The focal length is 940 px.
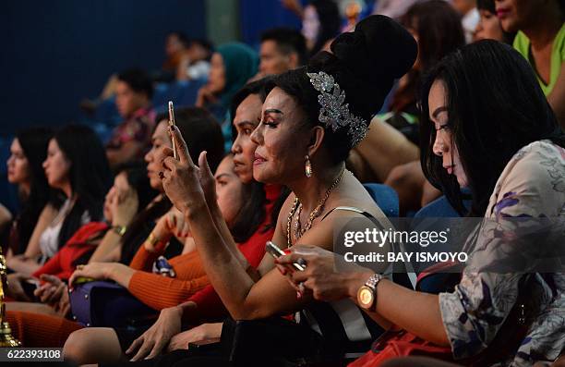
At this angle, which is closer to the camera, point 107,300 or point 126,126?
point 107,300

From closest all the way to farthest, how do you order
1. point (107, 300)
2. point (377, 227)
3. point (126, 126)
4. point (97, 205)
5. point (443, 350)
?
point (443, 350) → point (377, 227) → point (107, 300) → point (97, 205) → point (126, 126)

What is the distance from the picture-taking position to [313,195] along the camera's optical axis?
2545mm

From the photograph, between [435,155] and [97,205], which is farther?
[97,205]

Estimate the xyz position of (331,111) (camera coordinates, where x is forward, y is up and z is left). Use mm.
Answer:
(2459, 189, -130)

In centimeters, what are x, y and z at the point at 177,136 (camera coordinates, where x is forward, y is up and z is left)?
(244, 12, 27)

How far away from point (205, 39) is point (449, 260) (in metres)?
8.77

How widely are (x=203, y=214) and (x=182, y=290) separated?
0.68 meters

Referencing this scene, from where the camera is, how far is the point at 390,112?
15.0ft

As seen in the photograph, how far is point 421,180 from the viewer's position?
138 inches

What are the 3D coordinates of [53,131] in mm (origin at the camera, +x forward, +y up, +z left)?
(5137, 283, 1258)

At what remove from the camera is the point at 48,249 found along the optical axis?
462cm

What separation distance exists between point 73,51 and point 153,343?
895cm

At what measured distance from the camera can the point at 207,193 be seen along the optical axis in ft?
8.43

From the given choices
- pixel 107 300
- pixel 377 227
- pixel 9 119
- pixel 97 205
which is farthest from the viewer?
pixel 9 119

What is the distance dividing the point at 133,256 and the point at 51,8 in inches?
312

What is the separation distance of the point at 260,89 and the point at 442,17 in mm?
1364

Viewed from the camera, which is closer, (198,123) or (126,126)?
(198,123)

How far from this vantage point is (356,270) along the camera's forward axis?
2.04 m

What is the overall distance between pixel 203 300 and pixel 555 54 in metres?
1.49

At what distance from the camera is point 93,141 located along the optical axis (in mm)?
4762

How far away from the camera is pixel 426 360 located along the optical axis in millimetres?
1764

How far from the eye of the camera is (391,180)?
357 centimetres
